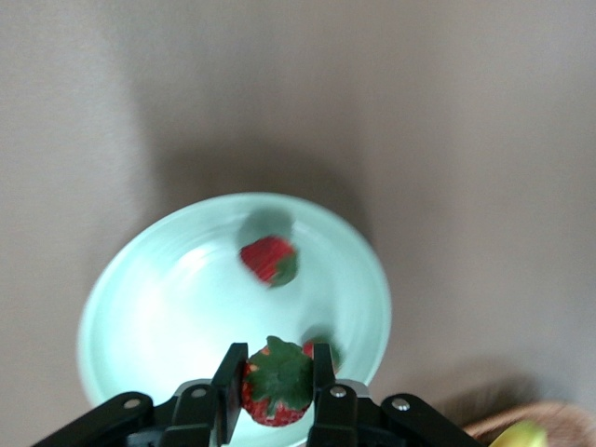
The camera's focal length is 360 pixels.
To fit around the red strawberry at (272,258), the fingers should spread 3.2 cm.
